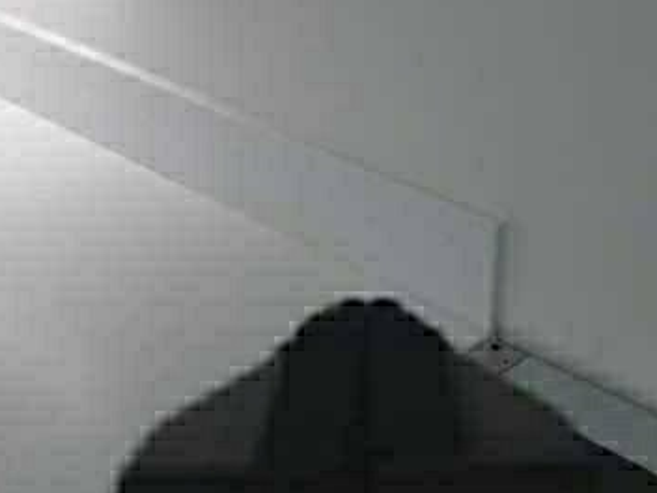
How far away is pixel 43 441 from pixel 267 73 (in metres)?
0.36

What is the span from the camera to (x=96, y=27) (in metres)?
1.17

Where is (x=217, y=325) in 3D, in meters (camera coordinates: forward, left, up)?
(0.937, 0.085, -0.062)

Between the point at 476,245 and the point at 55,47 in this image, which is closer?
the point at 476,245

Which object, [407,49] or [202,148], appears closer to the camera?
[407,49]

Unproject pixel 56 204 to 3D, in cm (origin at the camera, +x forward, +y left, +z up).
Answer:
(111.8, 24.7, 3.8)

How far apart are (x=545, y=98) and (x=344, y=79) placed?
192mm

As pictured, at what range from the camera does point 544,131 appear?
2.704 ft

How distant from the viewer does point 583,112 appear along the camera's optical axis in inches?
31.37

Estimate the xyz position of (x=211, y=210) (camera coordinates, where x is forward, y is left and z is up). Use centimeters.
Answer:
(110.5, 10.5, 3.3)

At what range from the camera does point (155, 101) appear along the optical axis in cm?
113.2

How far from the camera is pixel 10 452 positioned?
81.0 cm

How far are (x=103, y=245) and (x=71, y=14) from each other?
0.883 feet

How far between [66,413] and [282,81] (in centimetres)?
32.9

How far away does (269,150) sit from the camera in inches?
40.70

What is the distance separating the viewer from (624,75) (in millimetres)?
764

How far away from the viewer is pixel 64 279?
1003 mm

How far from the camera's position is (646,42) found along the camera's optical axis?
2.442 feet

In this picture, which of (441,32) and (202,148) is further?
(202,148)

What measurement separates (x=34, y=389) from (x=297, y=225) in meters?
0.28

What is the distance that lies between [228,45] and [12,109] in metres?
0.38
